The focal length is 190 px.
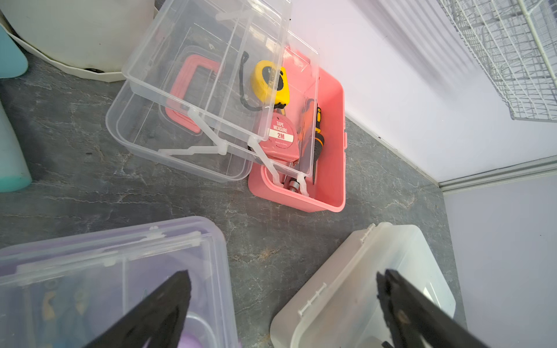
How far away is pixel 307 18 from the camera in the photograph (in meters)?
0.382

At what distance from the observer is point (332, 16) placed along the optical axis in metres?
0.374

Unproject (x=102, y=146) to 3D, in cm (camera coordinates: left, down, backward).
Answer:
(21.1, -2.7, -23.0)

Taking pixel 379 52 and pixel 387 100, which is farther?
pixel 387 100

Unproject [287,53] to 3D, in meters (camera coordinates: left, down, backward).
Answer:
(-0.012, -0.204, -0.361)

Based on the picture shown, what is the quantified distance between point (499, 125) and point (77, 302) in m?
0.881

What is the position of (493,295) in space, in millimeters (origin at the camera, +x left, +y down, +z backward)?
(-607, 333, -556)

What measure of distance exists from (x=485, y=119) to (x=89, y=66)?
812mm

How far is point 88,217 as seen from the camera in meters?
0.207

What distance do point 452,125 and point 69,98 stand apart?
2.590 ft

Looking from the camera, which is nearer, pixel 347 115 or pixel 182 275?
pixel 182 275

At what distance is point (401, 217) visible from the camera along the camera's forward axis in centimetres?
53.4

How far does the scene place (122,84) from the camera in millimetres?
259

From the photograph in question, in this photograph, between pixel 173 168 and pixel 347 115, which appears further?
pixel 347 115

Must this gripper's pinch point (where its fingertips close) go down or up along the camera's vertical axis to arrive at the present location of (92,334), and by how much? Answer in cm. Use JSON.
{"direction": "down", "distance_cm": 9.5}

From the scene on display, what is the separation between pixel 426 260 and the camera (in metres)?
0.304

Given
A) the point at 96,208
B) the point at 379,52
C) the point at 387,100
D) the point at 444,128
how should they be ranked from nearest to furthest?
the point at 96,208
the point at 379,52
the point at 387,100
the point at 444,128

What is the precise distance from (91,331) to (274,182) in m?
0.229

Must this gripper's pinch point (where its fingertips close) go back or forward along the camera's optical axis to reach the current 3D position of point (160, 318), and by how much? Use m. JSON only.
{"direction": "back", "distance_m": 0.021}

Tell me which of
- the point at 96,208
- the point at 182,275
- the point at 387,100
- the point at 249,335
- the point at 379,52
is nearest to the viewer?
the point at 182,275

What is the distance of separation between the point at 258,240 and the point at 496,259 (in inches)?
29.53

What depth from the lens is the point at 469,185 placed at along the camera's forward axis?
708 mm

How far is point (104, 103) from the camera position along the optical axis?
24.3cm

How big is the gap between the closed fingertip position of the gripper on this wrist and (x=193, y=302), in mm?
196

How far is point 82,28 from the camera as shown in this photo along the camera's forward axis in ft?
0.621

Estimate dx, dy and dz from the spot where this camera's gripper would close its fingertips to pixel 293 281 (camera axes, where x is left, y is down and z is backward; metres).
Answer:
(-0.020, 0.114, -0.215)

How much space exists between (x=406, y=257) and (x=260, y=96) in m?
0.294
